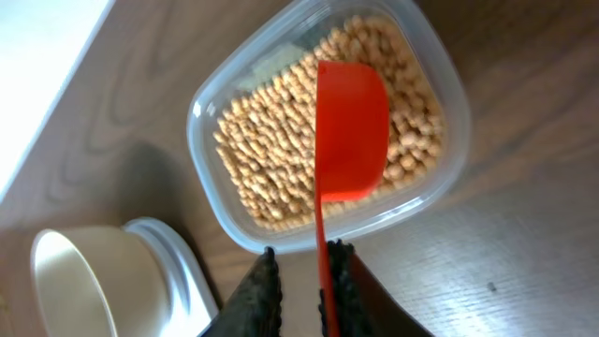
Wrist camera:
Input: Could you estimate how far the scoop seen at <352, 101> is from the fingertips of the gripper? (Unit: inches) No need to be exact. Just the number.
Output: 3
